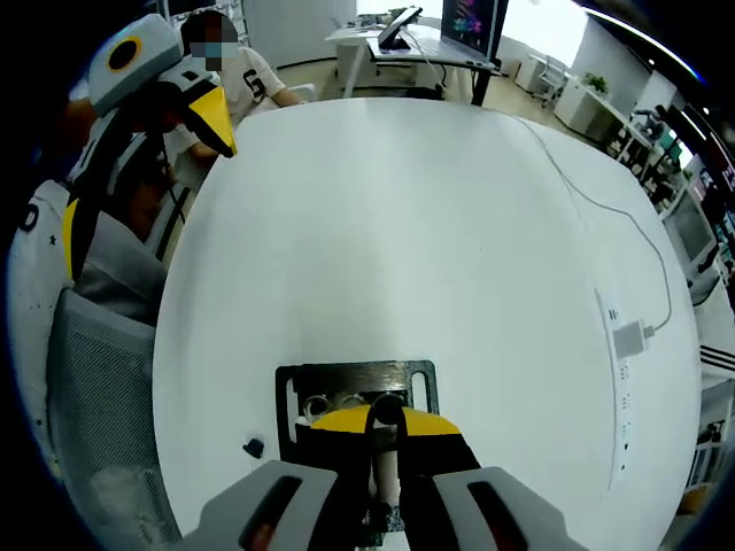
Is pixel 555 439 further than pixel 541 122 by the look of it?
No

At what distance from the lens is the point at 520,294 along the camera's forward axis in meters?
0.231

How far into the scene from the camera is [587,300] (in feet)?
0.757

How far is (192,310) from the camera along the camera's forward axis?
0.215 m

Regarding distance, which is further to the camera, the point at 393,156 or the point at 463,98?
the point at 463,98

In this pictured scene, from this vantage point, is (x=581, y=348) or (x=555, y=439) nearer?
(x=555, y=439)

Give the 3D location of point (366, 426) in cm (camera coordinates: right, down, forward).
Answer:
(-0.5, 5.2, 8.3)

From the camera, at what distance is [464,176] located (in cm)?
29.5

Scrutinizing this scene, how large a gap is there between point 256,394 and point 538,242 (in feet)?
1.170

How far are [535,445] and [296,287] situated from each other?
29.1 cm

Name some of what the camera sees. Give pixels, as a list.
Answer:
- small dark stopper (385, 409)

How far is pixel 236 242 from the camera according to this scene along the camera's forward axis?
0.813 ft

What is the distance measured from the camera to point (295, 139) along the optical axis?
326 mm

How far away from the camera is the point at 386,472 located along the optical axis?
0.143 m

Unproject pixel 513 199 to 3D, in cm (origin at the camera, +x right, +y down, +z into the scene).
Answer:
(18.7, -12.8, 28.4)

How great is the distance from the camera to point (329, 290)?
0.747ft

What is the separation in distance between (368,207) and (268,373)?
0.672 ft

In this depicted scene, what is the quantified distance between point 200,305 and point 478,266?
306 millimetres
